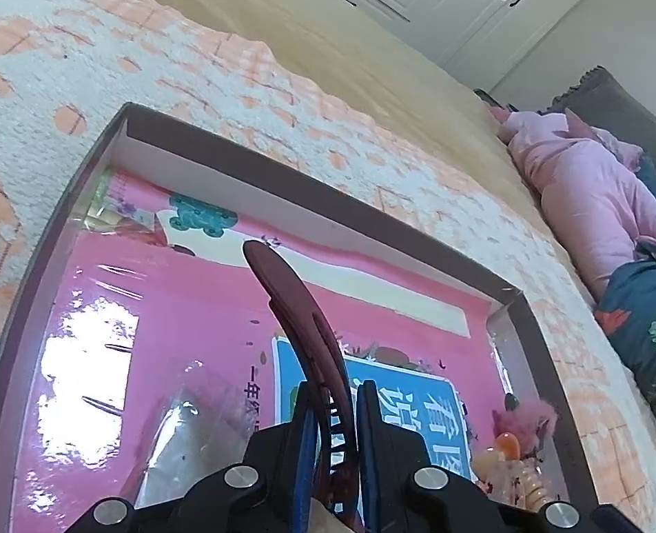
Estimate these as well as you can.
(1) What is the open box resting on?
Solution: It is resting on a white and peach patterned cloth.
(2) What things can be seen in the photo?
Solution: Open box, hair clip, clear plastic packet, blue card, hair ties, gripper, bedding
(3) I need to know which is nearer the camera, the dark red curved hair clip at 300,332 or the spot at 464,24. Format: JSON
Solution: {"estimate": "dark red curved hair clip at 300,332"}
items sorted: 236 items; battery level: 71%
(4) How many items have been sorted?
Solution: 236 items
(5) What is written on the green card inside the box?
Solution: The card with writing inside the box is blue, not green, and its white lettering is not clear enough to read.
